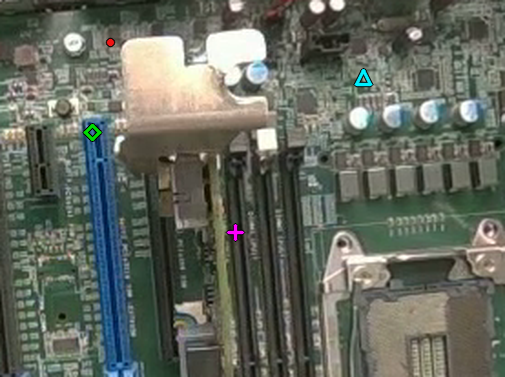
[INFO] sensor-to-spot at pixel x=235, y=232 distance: 26.6 cm
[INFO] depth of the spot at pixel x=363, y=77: 28.0 cm
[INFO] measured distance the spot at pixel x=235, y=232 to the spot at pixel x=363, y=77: 7.5 cm
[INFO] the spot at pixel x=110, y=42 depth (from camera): 26.6 cm
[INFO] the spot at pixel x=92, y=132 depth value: 25.7 cm
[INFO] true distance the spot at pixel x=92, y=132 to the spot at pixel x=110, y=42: 3.4 cm
